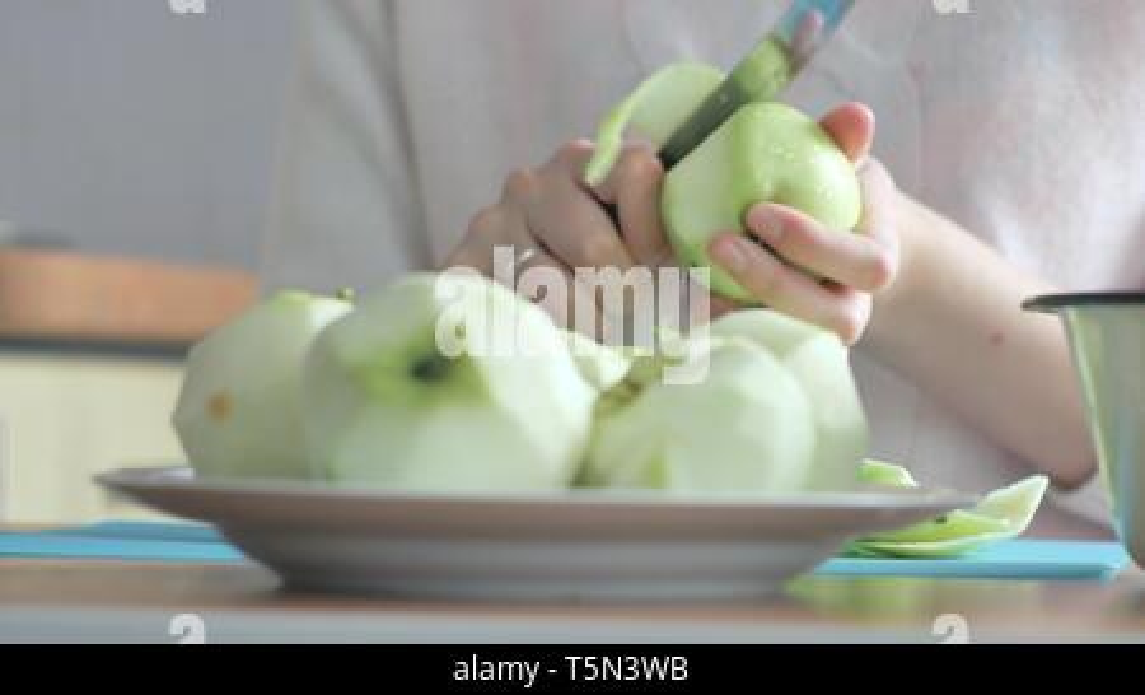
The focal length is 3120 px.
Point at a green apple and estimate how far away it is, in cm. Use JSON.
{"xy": [446, 390], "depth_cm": 81.6}
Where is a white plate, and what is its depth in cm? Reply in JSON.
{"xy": [527, 538], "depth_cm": 80.9}
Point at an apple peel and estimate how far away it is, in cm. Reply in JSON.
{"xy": [952, 525], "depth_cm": 103.5}
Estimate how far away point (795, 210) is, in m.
1.041
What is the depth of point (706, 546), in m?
0.824
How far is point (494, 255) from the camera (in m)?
1.376
